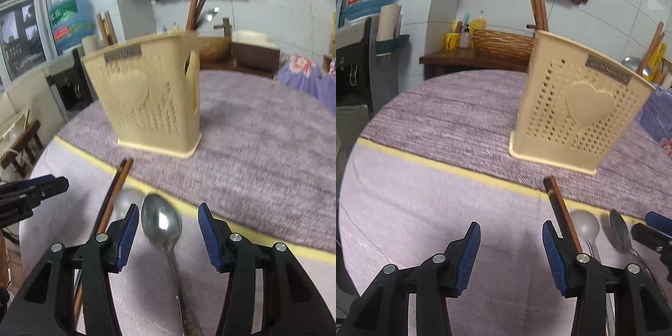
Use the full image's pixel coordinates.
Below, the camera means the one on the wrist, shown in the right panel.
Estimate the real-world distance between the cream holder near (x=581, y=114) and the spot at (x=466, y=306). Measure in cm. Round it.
21cm.
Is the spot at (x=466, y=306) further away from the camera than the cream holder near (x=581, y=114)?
No.
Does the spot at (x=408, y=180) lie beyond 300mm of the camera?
No.
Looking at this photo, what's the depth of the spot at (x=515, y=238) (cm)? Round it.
15cm.
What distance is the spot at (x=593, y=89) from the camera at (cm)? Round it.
15cm.
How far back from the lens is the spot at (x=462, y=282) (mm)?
67mm.
